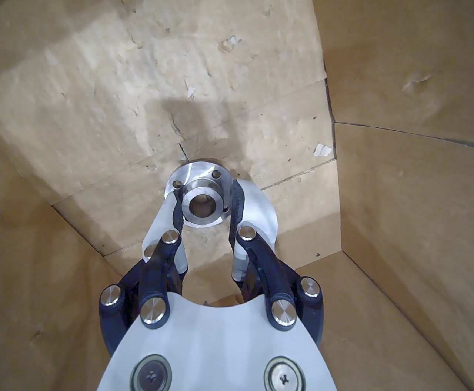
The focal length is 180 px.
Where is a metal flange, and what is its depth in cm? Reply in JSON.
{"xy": [201, 198], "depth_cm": 12.6}
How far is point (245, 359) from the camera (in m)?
0.05
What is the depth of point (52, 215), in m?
0.13
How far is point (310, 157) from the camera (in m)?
0.14
